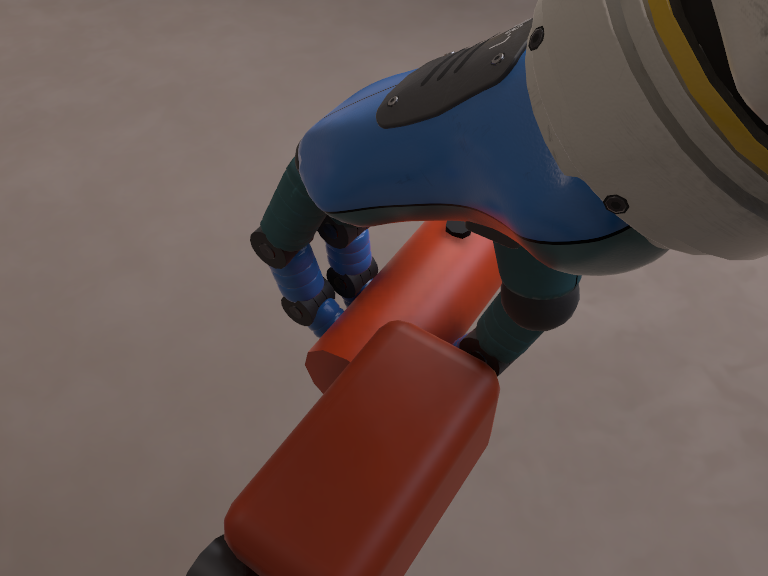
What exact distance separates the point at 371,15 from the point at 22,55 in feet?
1.22

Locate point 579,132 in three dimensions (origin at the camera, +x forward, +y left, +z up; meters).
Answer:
(0.109, -0.030, 0.024)

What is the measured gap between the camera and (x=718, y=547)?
37.4 centimetres

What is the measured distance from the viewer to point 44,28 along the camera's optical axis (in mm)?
773

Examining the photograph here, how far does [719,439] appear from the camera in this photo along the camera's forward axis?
0.42m

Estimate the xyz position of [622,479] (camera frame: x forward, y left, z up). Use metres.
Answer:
(0.401, -0.137, -0.110)

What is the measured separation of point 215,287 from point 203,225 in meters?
0.07

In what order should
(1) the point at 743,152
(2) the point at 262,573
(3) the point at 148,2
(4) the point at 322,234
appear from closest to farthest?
1. (1) the point at 743,152
2. (2) the point at 262,573
3. (4) the point at 322,234
4. (3) the point at 148,2

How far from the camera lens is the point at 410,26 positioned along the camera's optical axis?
75.5cm

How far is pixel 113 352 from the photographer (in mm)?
471

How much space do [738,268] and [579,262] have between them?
17.43 inches

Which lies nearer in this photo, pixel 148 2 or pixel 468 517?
pixel 468 517

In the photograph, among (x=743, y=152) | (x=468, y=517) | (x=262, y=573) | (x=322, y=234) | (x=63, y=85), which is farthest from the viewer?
(x=63, y=85)

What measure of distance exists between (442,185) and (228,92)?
57.7 centimetres

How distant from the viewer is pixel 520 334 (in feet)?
0.68

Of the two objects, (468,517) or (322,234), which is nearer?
(322,234)

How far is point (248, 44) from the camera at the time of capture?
0.74 metres

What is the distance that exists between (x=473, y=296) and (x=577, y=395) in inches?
8.55

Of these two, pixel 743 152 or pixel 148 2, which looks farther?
pixel 148 2

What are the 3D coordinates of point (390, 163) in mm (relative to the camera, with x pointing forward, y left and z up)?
(159, -1, 28)

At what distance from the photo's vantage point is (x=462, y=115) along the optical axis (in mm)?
140

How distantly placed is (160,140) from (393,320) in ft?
1.53

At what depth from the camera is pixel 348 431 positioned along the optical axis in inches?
8.00
